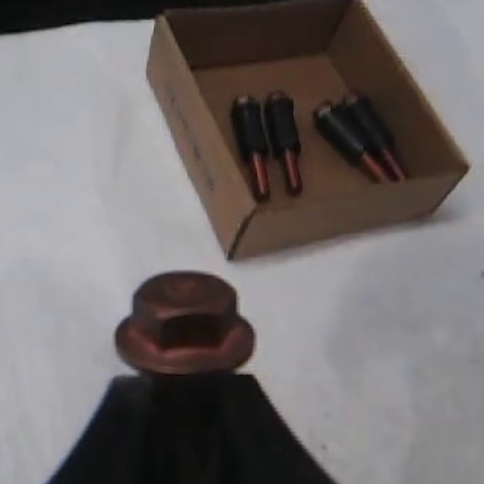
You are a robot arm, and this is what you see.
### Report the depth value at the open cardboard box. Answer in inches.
~16.8 inches

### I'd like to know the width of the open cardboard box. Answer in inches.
~6.0 inches

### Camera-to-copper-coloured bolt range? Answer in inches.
~4.0 inches

